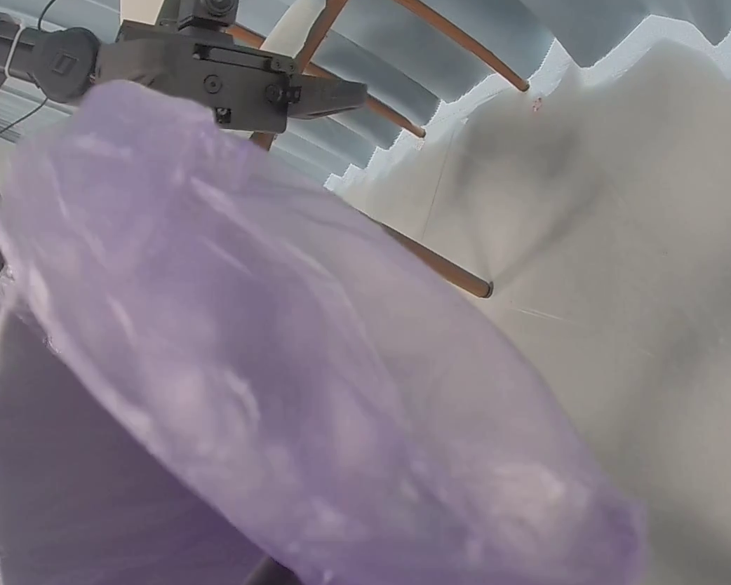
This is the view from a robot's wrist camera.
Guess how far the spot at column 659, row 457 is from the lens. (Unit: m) 0.27 metres.
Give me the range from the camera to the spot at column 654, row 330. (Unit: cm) 32 centimetres.
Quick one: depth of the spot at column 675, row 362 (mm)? 288 millimetres.
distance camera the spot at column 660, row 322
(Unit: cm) 31 centimetres.
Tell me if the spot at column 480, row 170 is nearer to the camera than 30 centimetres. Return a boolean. False
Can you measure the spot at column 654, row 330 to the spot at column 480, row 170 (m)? 0.46 metres.
